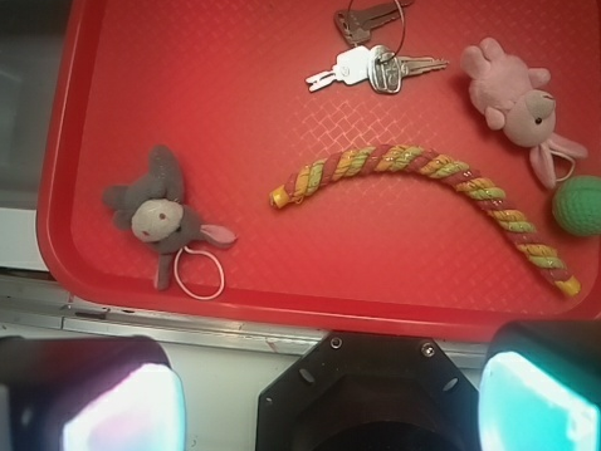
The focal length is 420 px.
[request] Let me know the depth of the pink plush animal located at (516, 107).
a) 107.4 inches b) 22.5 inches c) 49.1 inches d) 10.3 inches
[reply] d
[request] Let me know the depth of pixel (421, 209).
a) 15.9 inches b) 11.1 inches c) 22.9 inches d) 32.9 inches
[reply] b
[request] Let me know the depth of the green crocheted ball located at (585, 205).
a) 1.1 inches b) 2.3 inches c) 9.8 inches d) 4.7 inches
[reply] c
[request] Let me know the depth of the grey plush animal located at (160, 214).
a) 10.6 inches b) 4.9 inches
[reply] a
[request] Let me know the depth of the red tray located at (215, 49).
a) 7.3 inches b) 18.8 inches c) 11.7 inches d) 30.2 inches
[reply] c
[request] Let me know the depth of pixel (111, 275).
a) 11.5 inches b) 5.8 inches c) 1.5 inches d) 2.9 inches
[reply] a
